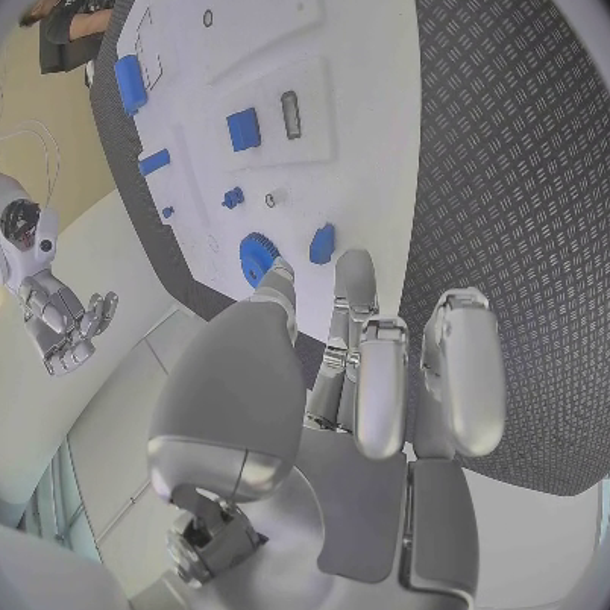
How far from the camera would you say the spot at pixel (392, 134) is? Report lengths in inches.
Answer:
Approx. 3.5 in
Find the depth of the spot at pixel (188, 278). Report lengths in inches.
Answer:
Approx. 16.3 in
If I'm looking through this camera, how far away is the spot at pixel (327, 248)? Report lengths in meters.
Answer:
Approx. 0.142 m
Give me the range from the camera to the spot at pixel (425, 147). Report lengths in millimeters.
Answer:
Approx. 90 mm
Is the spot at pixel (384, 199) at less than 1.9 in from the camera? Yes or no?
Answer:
No
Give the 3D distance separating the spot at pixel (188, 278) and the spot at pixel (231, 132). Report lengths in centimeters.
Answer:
Approx. 36.9 cm
